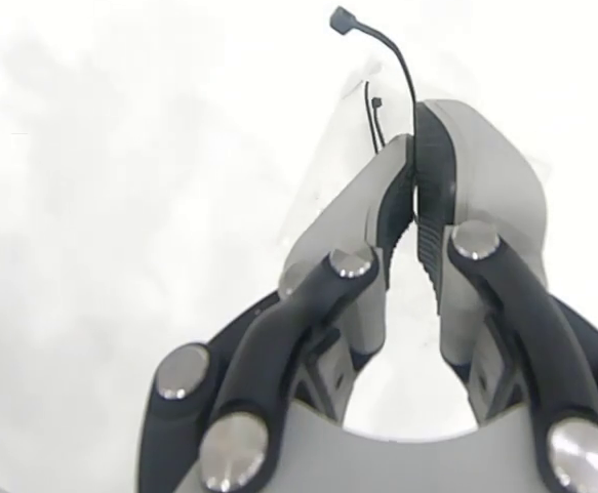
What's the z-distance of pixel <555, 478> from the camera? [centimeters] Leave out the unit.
5.8
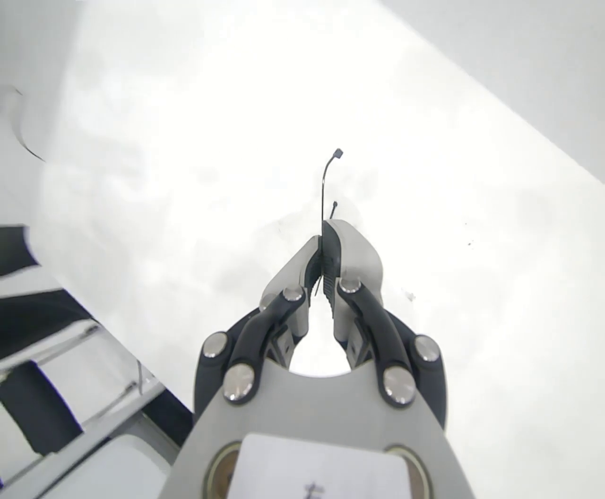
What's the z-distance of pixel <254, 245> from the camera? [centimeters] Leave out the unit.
26.3
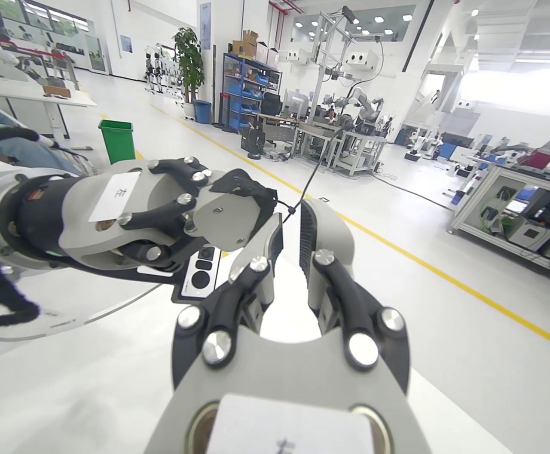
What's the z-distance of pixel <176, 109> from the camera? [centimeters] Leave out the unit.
509.5
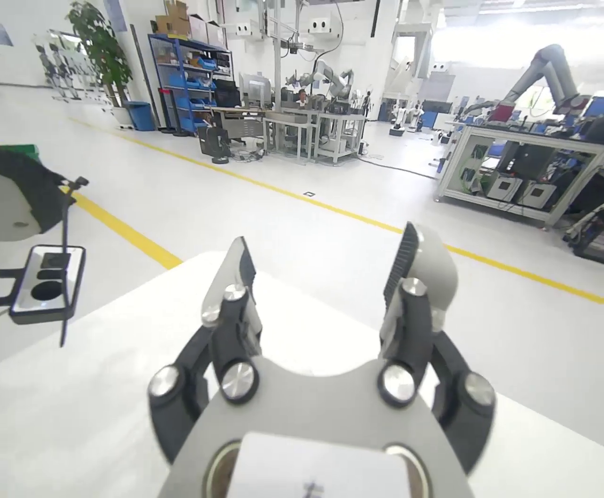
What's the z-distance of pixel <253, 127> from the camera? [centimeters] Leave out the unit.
388.6
